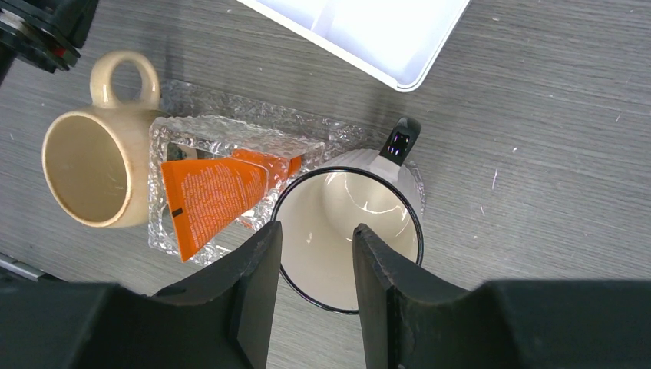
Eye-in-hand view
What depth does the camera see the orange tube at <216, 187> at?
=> 6.7 in
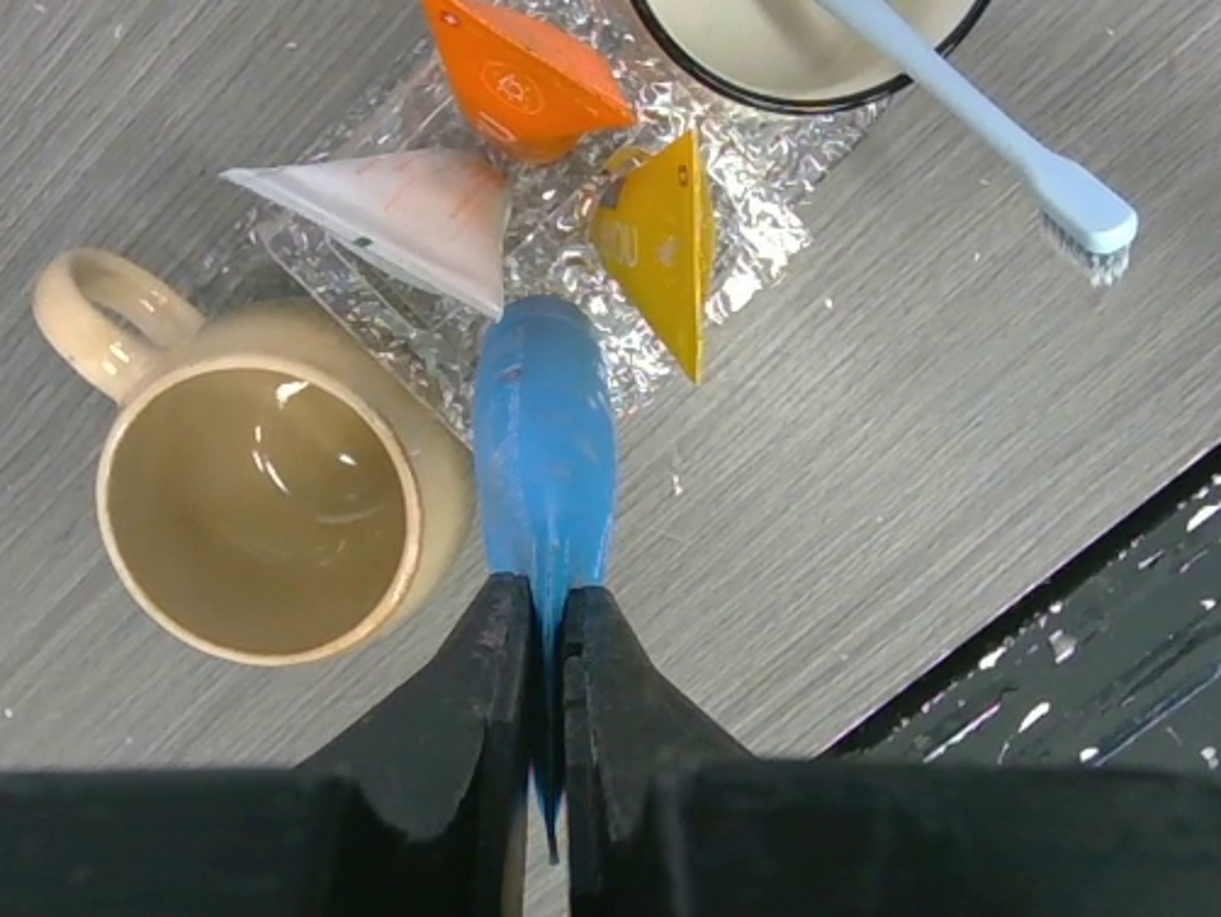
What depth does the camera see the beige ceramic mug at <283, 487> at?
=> 13.8 in
